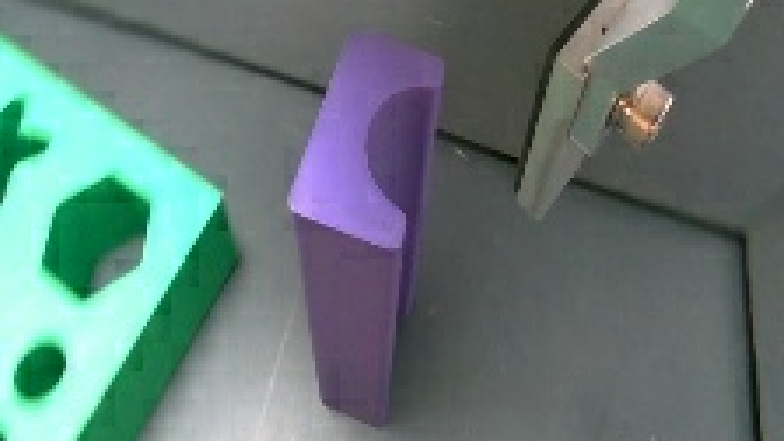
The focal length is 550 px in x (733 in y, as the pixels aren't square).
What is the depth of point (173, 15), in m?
0.379
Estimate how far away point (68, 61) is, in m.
0.379
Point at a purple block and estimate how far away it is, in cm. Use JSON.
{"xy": [358, 190], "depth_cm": 16.6}
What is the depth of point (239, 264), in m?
0.317
